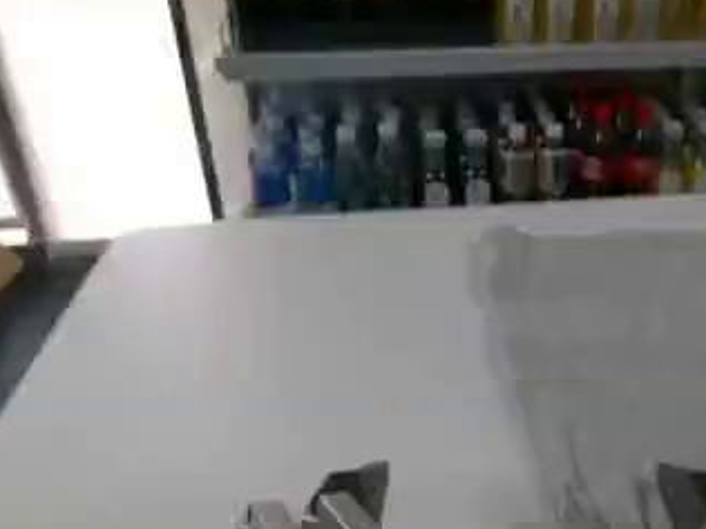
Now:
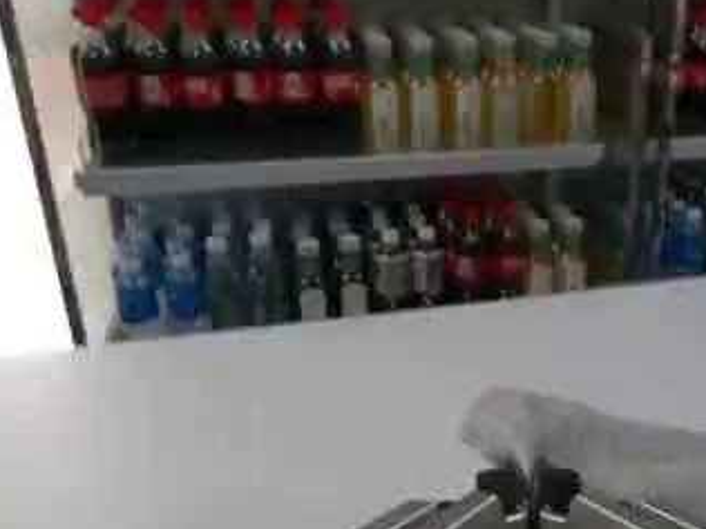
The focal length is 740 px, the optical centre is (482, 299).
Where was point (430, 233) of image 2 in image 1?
[558, 130]
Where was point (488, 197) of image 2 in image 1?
[621, 96]
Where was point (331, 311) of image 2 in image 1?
[454, 203]
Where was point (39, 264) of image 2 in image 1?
[183, 148]
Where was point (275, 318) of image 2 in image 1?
[400, 206]
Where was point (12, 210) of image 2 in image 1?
[159, 96]
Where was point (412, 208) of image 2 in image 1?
[540, 104]
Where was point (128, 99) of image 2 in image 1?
out of view
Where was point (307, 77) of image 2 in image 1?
out of view
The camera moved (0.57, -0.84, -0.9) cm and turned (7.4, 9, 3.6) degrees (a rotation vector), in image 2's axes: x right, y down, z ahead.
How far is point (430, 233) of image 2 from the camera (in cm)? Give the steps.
Same point in image 1: (558, 130)
Lens distortion: small
Corrected for the turn = (558, 130) rotated by (-7.4, -9, -3.6) degrees = (433, 228)
Shift in y = 228 - 233 = -5 px, too small to triangulate
Estimated depth ~ 132.7 cm
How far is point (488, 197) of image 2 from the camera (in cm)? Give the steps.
Same point in image 1: (621, 96)
Lens distortion: small
Corrected for the turn = (621, 96) rotated by (-7.4, -9, -3.6) degrees = (492, 194)
Shift in x = 492 - 488 = 4 px, too small to triangulate
Estimated depth ~ 141.6 cm
